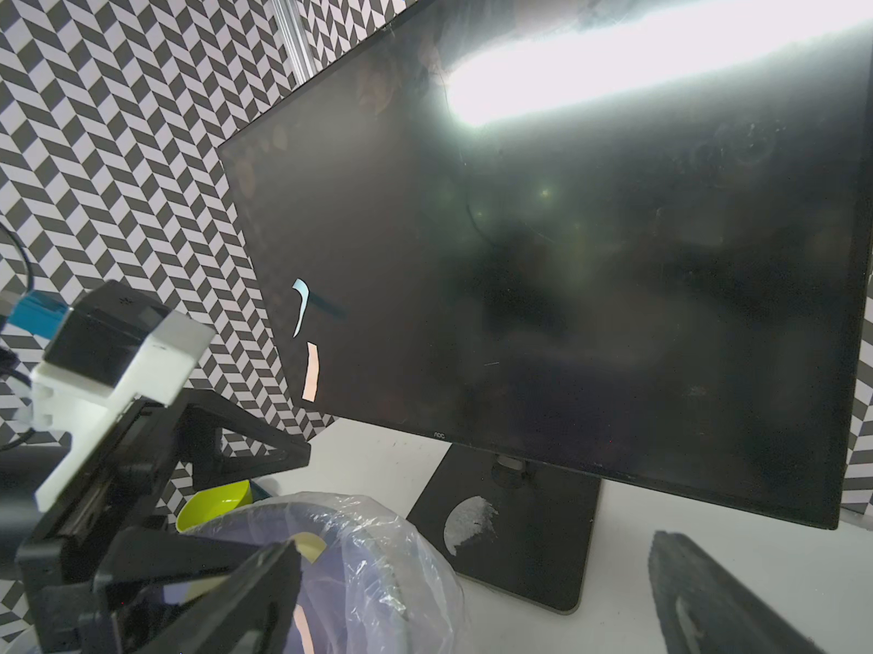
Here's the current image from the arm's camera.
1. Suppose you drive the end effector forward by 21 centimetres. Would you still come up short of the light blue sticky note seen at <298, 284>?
Yes.
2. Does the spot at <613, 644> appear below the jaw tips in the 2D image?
Yes.
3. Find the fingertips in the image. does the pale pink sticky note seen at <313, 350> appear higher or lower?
In the image, the pale pink sticky note seen at <313, 350> appears higher than the fingertips.
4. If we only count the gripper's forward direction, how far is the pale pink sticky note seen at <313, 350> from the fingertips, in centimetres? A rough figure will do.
It's 36 centimetres.
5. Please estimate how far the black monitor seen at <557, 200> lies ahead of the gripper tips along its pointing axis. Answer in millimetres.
Around 201 millimetres to go.
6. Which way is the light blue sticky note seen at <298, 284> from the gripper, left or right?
Left, judging by the image.
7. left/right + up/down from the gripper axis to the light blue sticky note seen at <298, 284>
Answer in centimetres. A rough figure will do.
It's 18 centimetres to the left and 6 centimetres down.
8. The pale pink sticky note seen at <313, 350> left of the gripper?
Yes.
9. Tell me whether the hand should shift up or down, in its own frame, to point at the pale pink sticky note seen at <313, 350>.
To aim directly at the pale pink sticky note seen at <313, 350>, the end effector must shift, in its own frame, down.
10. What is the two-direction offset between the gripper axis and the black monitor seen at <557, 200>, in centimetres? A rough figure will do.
The sideways and vertical offset from the gripper's axis to the black monitor seen at <557, 200> is 8 centimetres to the right and 5 centimetres up.
